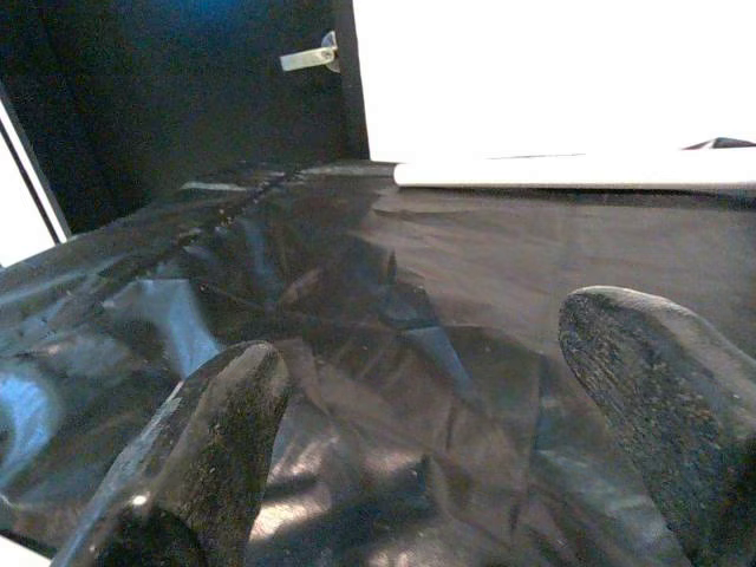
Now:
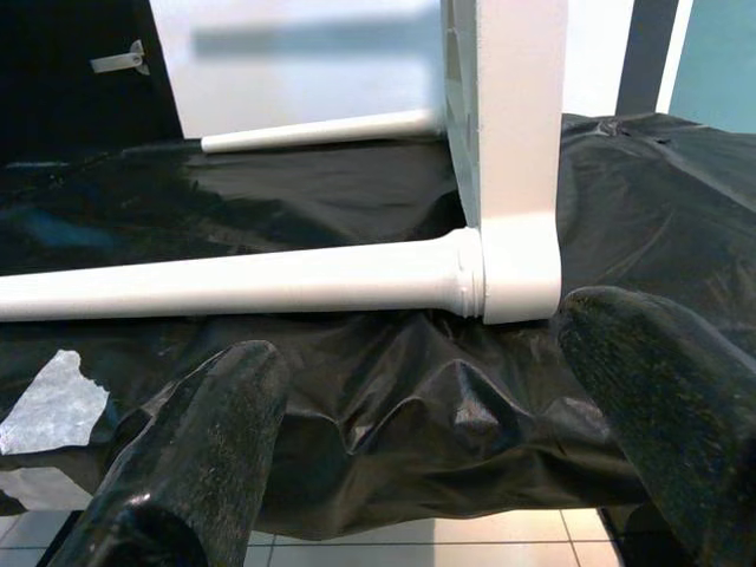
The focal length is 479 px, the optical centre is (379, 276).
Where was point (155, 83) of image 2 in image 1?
[345, 83]
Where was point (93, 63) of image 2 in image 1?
[283, 60]
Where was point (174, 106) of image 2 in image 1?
[364, 114]
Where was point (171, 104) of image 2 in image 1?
[361, 111]
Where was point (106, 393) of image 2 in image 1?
out of view
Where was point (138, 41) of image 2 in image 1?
[332, 33]
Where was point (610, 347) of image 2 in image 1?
on the gripper
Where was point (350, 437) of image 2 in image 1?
out of view
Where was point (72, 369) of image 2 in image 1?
out of view
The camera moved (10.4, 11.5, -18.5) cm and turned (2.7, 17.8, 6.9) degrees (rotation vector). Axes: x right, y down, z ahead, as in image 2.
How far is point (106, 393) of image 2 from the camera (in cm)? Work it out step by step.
Match in image 1: out of view, so can't triangulate
Depth ≈ 21.9 cm
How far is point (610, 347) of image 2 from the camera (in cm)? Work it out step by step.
Match in image 1: it moves with the camera, so can't triangulate
Depth ≈ 8.4 cm
